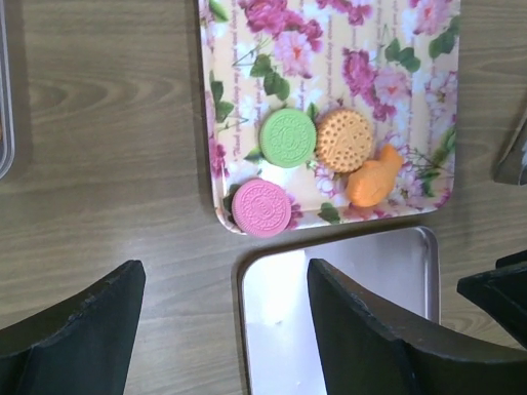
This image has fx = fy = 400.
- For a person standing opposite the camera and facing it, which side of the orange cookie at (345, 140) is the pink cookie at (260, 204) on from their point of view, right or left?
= right
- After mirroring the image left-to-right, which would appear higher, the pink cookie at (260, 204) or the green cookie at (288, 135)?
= the green cookie
